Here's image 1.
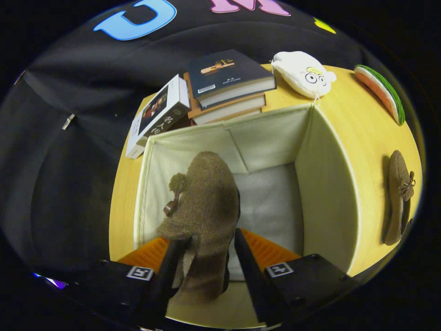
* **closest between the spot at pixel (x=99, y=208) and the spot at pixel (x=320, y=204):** the spot at pixel (x=320, y=204)
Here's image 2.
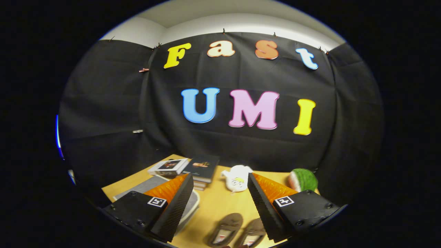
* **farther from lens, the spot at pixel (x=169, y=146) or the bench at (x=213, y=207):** the spot at pixel (x=169, y=146)
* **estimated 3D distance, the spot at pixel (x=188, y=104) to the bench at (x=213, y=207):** 32.8 inches
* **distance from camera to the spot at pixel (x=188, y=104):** 34.6 inches
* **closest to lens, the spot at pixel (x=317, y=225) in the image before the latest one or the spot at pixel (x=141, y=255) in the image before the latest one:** the spot at pixel (x=141, y=255) in the image before the latest one
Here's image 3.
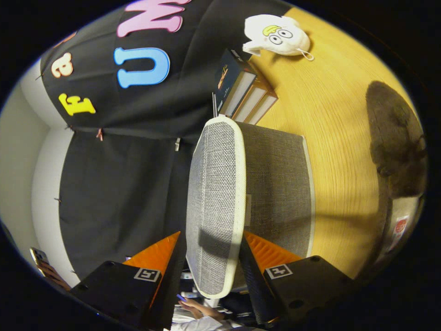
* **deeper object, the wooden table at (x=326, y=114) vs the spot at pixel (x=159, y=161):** the spot at pixel (x=159, y=161)
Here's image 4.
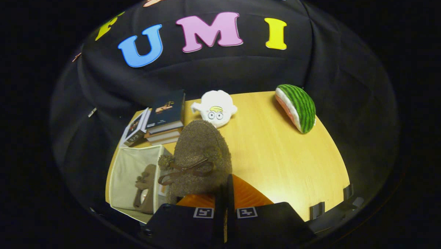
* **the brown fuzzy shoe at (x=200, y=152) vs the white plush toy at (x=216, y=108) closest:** the brown fuzzy shoe
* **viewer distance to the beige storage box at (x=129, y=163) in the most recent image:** 12.3 inches
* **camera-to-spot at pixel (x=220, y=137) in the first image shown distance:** 6.7 inches
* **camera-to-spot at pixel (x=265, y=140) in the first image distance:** 7.1 inches
